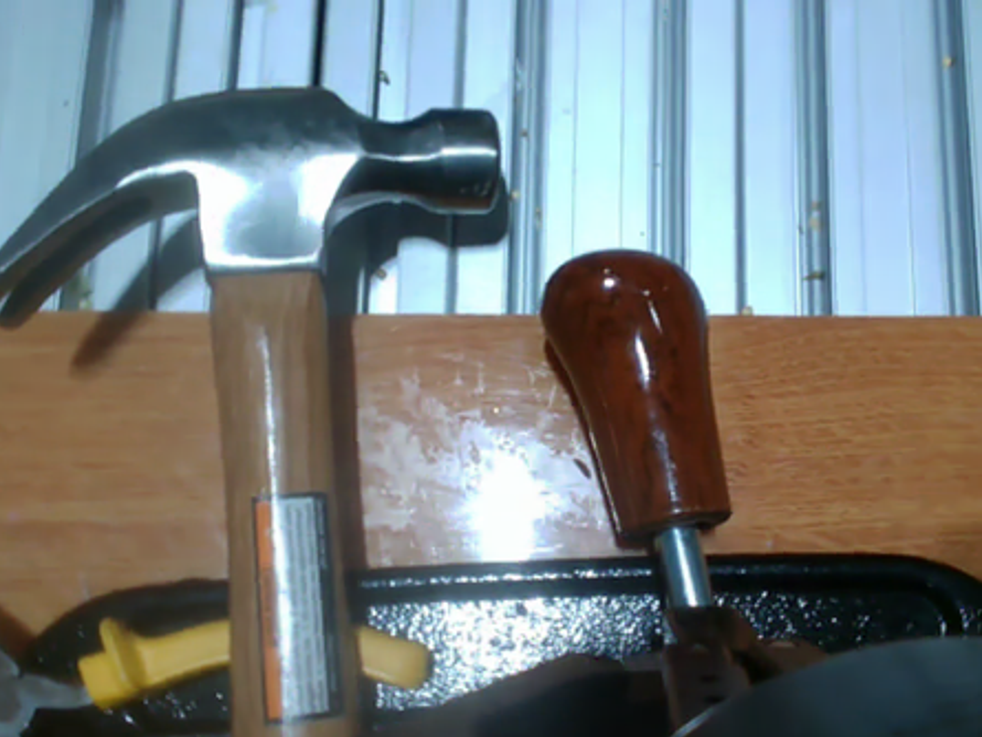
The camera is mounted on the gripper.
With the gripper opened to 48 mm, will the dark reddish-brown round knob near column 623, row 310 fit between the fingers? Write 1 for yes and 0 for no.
1
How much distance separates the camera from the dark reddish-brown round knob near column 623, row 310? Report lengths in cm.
25.2 cm
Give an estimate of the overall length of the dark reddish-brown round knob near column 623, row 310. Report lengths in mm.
71 mm
